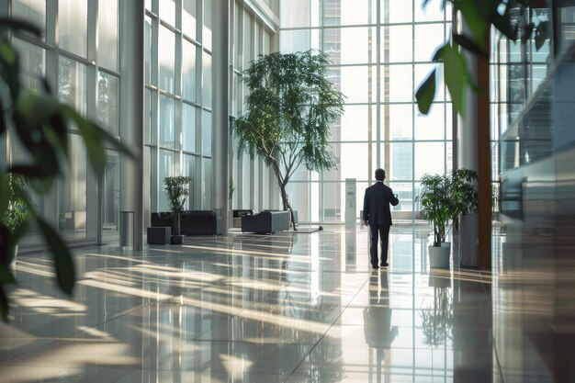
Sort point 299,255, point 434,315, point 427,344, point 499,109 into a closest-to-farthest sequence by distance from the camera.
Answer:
point 499,109
point 427,344
point 434,315
point 299,255

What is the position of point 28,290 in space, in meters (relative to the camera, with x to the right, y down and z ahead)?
(-3.18, 1.22, 9.30)

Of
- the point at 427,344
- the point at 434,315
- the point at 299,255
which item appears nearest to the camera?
the point at 427,344

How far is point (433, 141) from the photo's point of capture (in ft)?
110

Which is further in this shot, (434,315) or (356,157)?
(356,157)

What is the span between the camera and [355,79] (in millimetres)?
34719

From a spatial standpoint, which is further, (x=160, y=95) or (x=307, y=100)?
(x=307, y=100)

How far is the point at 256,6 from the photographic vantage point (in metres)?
33.2

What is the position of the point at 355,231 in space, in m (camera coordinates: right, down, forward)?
(2.49, 1.47, 27.50)

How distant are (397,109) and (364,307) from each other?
1057 inches

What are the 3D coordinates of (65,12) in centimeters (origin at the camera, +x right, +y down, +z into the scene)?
(-538, -434, 1834)

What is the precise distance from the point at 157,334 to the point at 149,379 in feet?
5.36

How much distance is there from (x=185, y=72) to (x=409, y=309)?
64.6 ft

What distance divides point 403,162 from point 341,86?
457cm

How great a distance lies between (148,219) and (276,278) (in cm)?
1174

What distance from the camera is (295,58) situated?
28.6m

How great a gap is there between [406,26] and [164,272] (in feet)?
82.9

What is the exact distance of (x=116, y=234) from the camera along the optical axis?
2052 centimetres

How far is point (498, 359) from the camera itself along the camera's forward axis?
16.7 feet

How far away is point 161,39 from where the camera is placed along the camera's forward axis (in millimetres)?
24188

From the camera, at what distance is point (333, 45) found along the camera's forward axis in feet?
116

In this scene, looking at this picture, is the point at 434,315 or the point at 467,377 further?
the point at 434,315

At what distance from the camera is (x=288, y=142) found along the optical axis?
29047mm
